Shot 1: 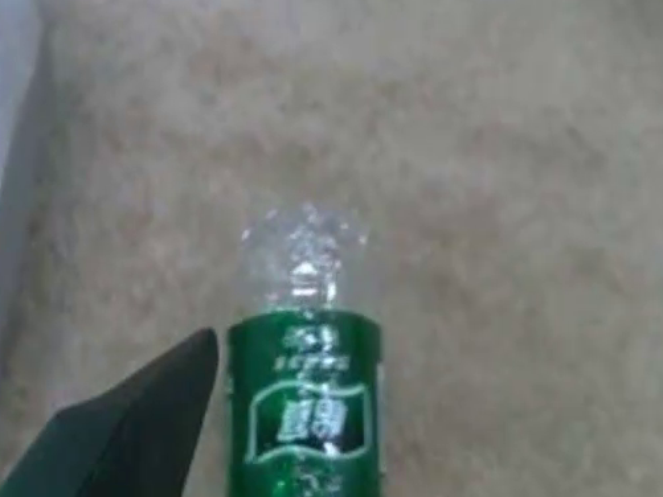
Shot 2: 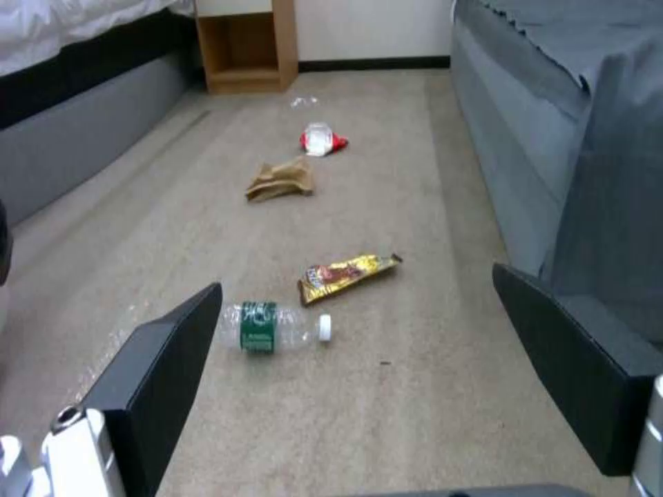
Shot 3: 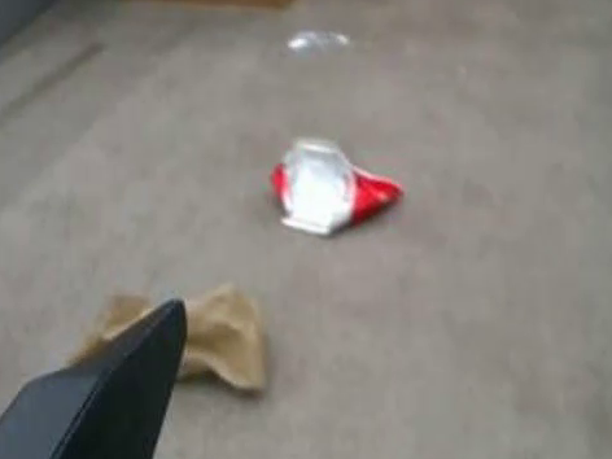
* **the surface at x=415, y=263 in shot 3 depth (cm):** 70.3
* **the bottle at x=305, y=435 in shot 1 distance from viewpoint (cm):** 22.0
